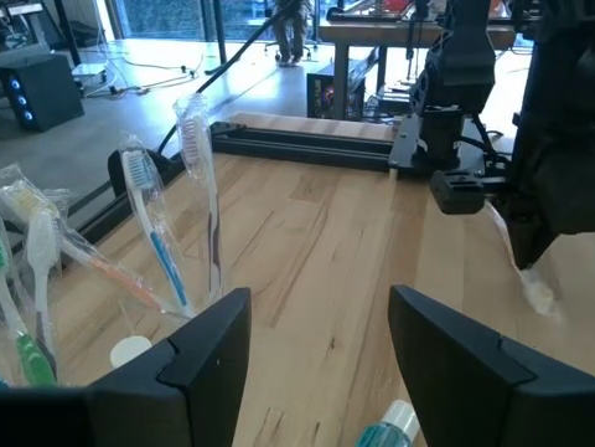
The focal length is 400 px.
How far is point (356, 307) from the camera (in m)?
0.371
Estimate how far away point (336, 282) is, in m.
0.399
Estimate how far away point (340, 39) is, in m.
1.700
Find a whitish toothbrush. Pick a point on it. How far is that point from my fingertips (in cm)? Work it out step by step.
Where the fingertips would meet: pixel (324, 297), depth ≈ 11.0 cm
Whitish toothbrush: pixel (44, 236), depth ≈ 21.6 cm
Ahead = object depth - fingertip depth = 21.6 - 11.0 = 10.6 cm
Right of the fingertips ≈ -14.2 cm
Down from the fingertips ≈ -1.4 cm
Total distance = sqrt(ahead^2 + right^2 + down^2) = sqrt(10.6^2 + (-14.2)^2 + (-1.4)^2) = 17.8 cm
